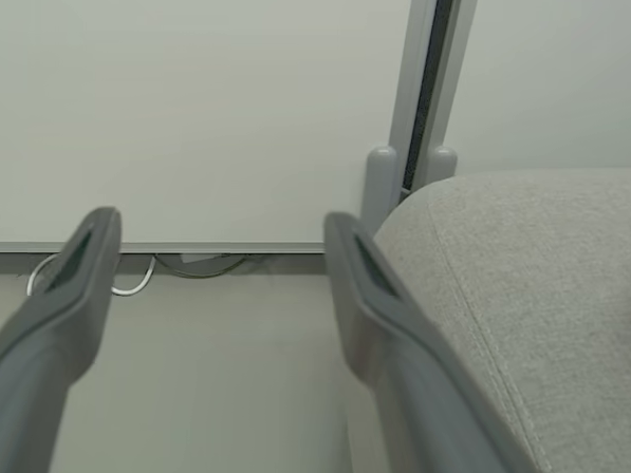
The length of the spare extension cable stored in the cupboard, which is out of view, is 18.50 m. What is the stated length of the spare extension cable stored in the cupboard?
The stated length of the spare extension cable is 18.50 m.
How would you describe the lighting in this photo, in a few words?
Soft, even indoor lighting
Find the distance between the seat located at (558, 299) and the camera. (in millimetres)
315mm.
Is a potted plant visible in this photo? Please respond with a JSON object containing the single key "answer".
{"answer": "no"}
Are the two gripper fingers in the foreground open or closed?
The gripper fingers are open.
